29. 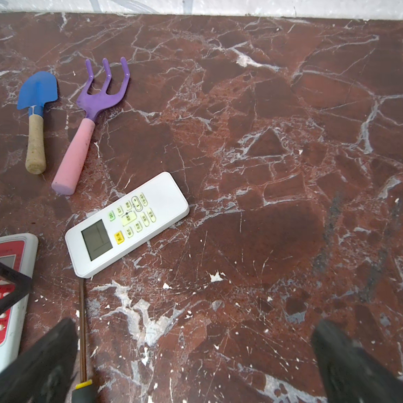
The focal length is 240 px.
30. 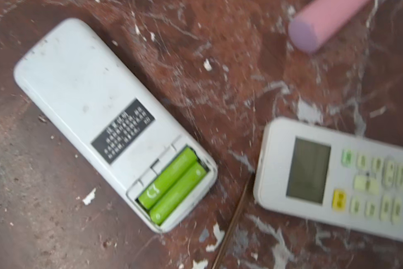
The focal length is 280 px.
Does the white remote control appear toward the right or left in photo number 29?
left
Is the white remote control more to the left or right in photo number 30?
left
